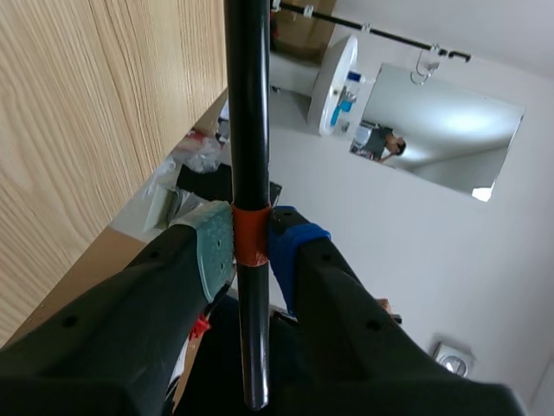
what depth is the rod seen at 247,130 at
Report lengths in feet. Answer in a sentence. I'd say 0.4 feet.
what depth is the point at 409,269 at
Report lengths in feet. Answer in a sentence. I'd say 7.2 feet.
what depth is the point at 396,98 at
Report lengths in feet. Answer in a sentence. I'd say 7.1 feet.
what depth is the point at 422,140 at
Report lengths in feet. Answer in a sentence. I'd say 7.1 feet.
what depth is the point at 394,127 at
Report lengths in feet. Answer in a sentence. I'd say 7.1 feet.
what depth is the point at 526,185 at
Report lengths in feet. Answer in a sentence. I'd say 6.8 feet.
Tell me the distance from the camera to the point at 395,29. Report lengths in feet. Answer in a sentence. That's 6.9 feet.
